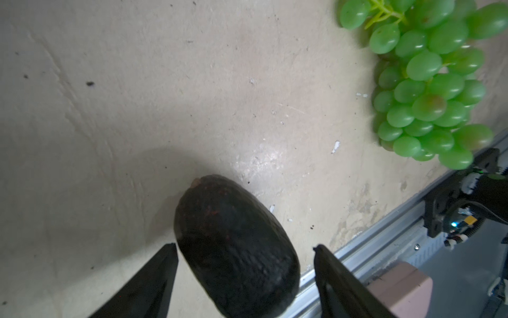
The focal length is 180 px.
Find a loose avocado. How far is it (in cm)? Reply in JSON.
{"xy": [236, 247], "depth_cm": 8.0}
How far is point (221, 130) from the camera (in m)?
0.116
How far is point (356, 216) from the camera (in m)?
0.185
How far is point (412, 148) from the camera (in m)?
0.148
